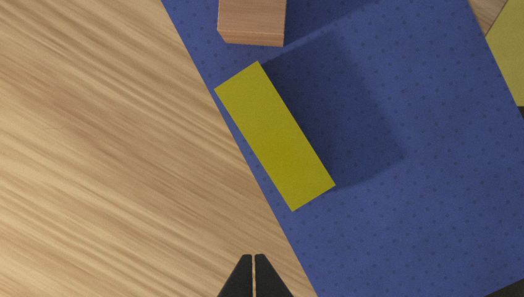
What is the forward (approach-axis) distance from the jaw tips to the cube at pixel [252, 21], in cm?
16.9 cm.
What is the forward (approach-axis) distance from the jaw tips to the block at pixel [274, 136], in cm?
17.5 cm.
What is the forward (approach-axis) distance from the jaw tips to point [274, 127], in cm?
17.6 cm.
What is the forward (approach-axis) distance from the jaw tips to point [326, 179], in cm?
16.6 cm.
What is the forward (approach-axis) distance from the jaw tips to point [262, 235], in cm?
19.3 cm.
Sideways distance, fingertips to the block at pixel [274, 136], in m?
About 0.020 m right.
